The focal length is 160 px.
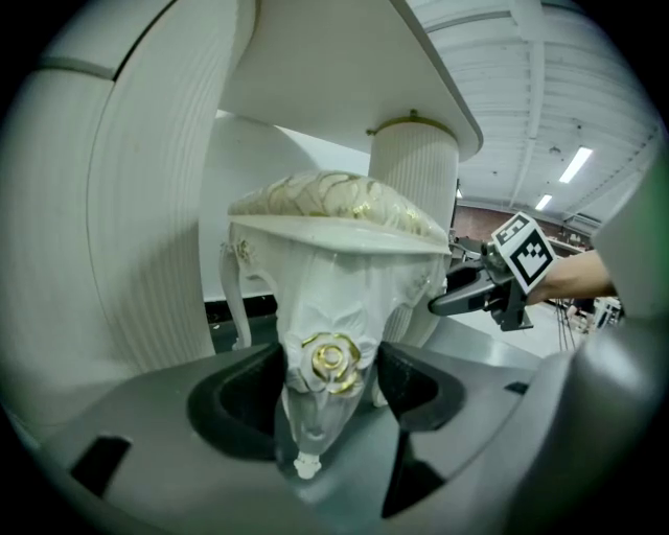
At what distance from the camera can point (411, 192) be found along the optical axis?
1.126 ft

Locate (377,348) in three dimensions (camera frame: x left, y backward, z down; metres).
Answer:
(-0.026, -0.085, 0.049)

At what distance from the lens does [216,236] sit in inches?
17.48

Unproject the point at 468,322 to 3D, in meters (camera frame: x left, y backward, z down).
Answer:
(-0.785, -0.722, 0.328)

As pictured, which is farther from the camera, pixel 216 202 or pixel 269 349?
pixel 216 202

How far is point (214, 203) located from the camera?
0.410 meters

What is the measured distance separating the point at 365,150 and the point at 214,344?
903mm

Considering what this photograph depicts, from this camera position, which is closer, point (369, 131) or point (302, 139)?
point (369, 131)

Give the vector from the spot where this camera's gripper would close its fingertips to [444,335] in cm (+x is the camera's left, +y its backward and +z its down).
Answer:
(-52.1, -51.4, 28.0)

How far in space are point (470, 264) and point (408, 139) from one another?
33.6cm

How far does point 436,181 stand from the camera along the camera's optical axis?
32.3 centimetres

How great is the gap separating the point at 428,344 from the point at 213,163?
40.71 inches

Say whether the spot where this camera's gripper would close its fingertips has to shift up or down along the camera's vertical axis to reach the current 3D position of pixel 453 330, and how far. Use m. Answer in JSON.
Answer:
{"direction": "down", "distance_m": 0.279}

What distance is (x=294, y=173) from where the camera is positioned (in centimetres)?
54.2

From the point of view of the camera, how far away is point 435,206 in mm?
339

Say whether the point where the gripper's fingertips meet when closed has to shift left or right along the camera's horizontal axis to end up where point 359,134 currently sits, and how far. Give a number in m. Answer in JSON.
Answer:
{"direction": "right", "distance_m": 0.079}

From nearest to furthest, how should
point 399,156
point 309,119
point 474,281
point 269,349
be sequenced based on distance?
point 269,349 < point 474,281 < point 399,156 < point 309,119

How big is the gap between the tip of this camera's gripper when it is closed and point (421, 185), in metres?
0.393

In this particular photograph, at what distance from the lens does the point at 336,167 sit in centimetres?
64.0

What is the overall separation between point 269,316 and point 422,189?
678mm

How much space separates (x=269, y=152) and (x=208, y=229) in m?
0.334

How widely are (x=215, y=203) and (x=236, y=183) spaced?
9.3cm

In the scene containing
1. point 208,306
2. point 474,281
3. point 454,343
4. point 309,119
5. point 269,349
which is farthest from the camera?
point 454,343

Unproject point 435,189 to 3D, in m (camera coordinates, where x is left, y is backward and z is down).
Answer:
(-0.252, -0.329, -0.190)

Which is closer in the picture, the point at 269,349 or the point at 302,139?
the point at 269,349

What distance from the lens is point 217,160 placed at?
1.219ft

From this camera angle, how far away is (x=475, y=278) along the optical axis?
208 millimetres
